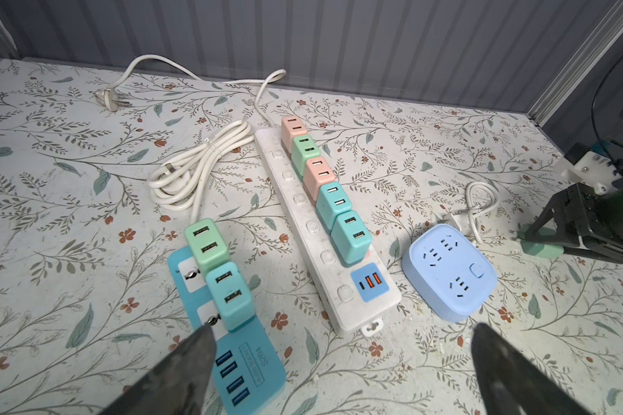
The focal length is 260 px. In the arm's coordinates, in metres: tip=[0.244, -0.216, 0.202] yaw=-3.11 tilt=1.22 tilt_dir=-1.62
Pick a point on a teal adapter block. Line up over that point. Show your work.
Teal adapter block: at (351, 235)
Spot straight below the gripper: (297, 405)
Offset right in the image ~ 0.035 m
Offset up in the image ~ 0.121 m
Image right, in the arm's axes = (cos(yaw), sin(yaw)) = (cos(-3.11), sin(-3.11)) = (-1.000, -0.032)
Image up, in the arm's axes = (-sin(yaw), cos(yaw)) = (0.032, -1.000)
Move = offset right * image right + offset up * image up = 0.035 * (-1.000, -0.032) + 0.121 * (0.032, -1.000) = (-0.031, -0.122) m
Target = tip + move = (0.244, -0.216) + (-0.031, -0.122) = (0.213, -0.338) m
Length of the move = sqrt((-0.031)**2 + (-0.122)**2) = 0.126 m
Lined up to begin with (within 0.02 m)? 0.126 >= 0.02, so no
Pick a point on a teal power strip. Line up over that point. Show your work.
Teal power strip: at (249, 372)
Spot straight below the gripper: (297, 405)
Offset right in the image ~ -0.045 m
Offset up in the image ~ 0.016 m
Image right, in the arm's axes = (cos(yaw), sin(yaw)) = (cos(-3.11), sin(-3.11)) = (-1.000, -0.032)
Image up, in the arm's axes = (-sin(yaw), cos(yaw)) = (0.032, -1.000)
Move = offset right * image right + offset up * image up = -0.045 * (-1.000, -0.032) + 0.016 * (0.032, -1.000) = (0.046, -0.015) m
Target = tip + move = (0.244, -0.216) + (0.046, -0.015) = (0.290, -0.231) m
Length of the move = sqrt(0.046**2 + (-0.015)**2) = 0.048 m
Lined up to begin with (within 0.02 m)? 0.048 >= 0.02, so no
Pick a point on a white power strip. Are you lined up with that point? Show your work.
White power strip: at (354, 313)
Spot straight below the gripper: (297, 405)
Offset right in the image ~ 0.047 m
Offset up in the image ~ 0.066 m
Image right, in the arm's axes = (cos(yaw), sin(yaw)) = (cos(-3.11), sin(-3.11)) = (-1.000, -0.032)
Image up, in the arm's axes = (-sin(yaw), cos(yaw)) = (0.032, -1.000)
Move = offset right * image right + offset up * image up = 0.047 * (-1.000, -0.032) + 0.066 * (0.032, -1.000) = (-0.045, -0.068) m
Target = tip + move = (0.244, -0.216) + (-0.045, -0.068) = (0.199, -0.284) m
Length of the move = sqrt((-0.045)**2 + (-0.068)**2) = 0.082 m
Lined up (within 0.02 m)? 0.082 >= 0.02, so no
